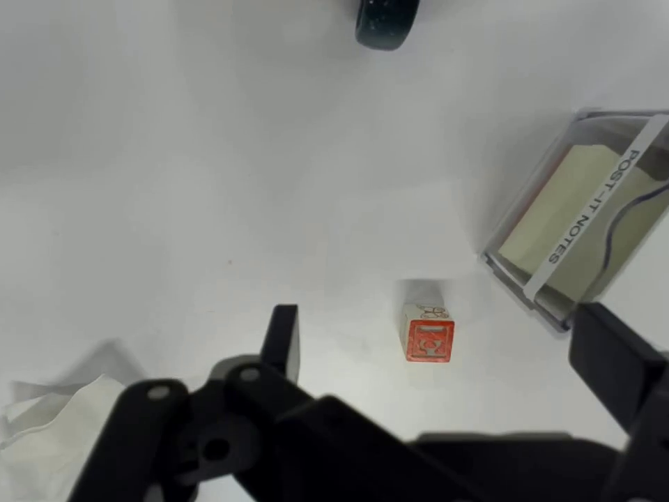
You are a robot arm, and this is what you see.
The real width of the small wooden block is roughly 3.4 centimetres.
